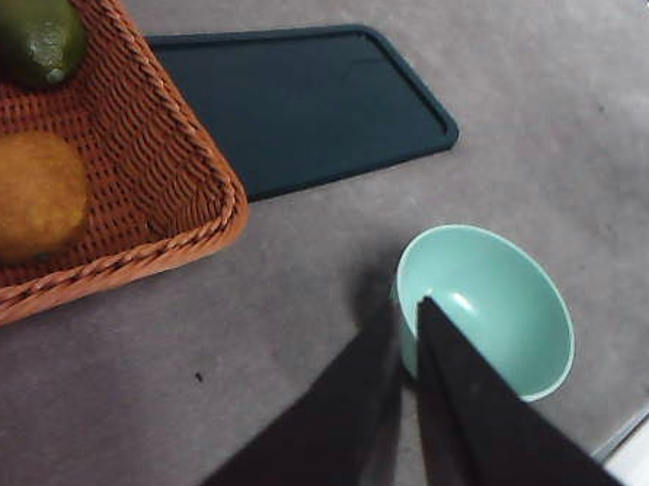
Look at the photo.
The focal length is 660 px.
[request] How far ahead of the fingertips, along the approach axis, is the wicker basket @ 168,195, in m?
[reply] The wicker basket @ 168,195: 0.25 m.
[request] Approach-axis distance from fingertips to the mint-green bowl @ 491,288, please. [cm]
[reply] Close to 29 cm.
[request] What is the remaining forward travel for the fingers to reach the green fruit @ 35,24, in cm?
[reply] 29 cm along the approach axis.
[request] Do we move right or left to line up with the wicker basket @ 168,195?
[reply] left
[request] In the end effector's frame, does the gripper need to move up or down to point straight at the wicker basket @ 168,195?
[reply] In the end effector's frame, the vertical direction toward the wicker basket @ 168,195 is down.
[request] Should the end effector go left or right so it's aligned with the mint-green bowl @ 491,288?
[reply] right
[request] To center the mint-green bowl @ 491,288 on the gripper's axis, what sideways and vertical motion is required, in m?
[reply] Move 0.05 m to the right and 0.17 m down.
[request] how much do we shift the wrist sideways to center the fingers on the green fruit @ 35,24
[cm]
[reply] Approximately 22 cm to the left.
